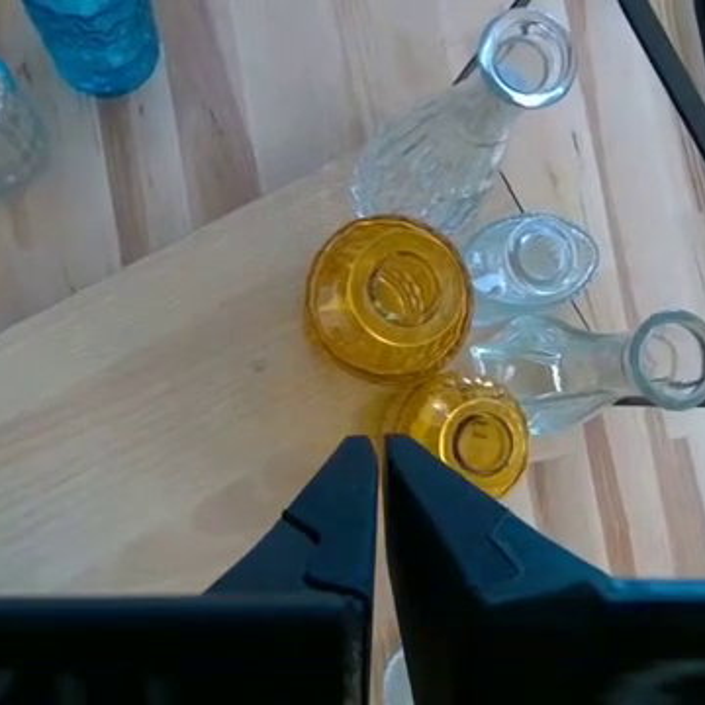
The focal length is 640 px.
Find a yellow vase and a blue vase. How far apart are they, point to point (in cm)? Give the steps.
Yellow vase: pixel (390, 302), depth ≈ 25.1 cm
Blue vase: pixel (98, 32), depth ≈ 31.5 cm
Offset across the image ≈ 19.7 cm
Depth offset = 31.5 - 25.1 = 6.4 cm
Straight-line distance = √(offset across the image² + depth offset²) = √(19.7² + 6.4²) = 20.7 cm
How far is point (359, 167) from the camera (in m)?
0.34
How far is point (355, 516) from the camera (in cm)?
7.3
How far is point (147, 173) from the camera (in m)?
0.38
